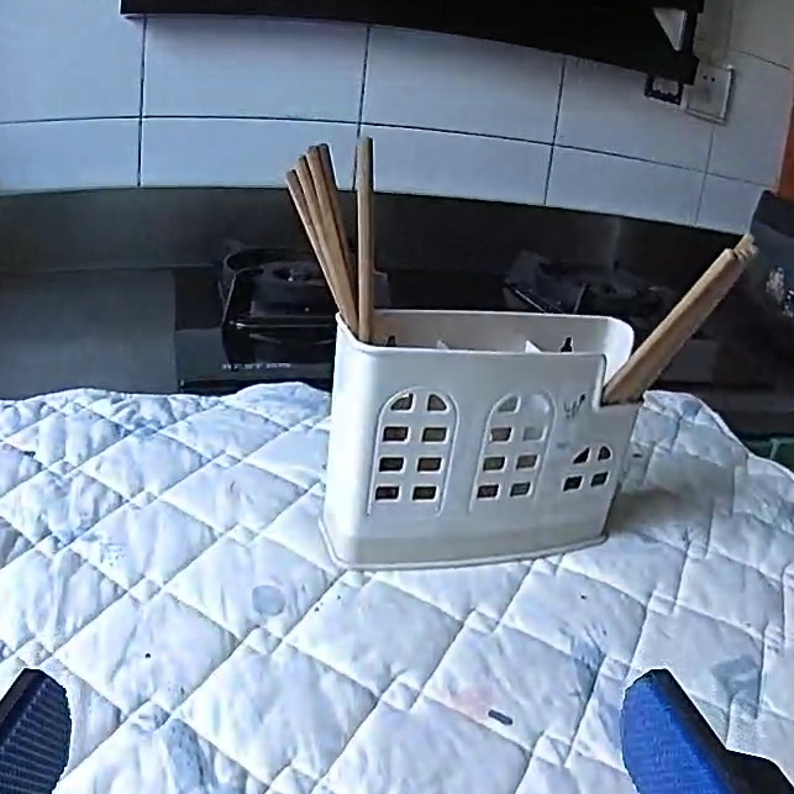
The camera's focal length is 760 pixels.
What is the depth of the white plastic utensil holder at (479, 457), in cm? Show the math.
Actual span ≈ 15.6 cm
Edges: (477, 561), (484, 312)
Span in the image = sqrt((484 - 477)^2 + (561 - 312)^2) = 249 px
Depth = focal length * actual span / span in the image = 760 * 15.6 / 249 = 47.6 cm
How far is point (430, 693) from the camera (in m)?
0.375
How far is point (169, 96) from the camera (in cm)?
100.1
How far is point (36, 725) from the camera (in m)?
0.099
